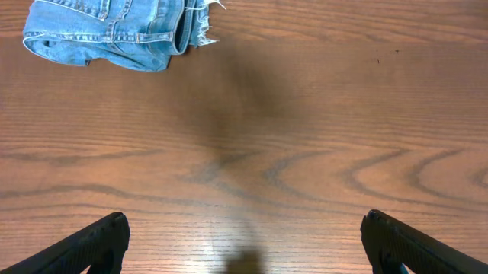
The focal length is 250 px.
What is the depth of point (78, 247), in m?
0.068
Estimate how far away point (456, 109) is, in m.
0.380
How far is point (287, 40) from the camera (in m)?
0.397
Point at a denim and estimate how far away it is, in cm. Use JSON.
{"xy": [131, 33], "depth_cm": 32.8}
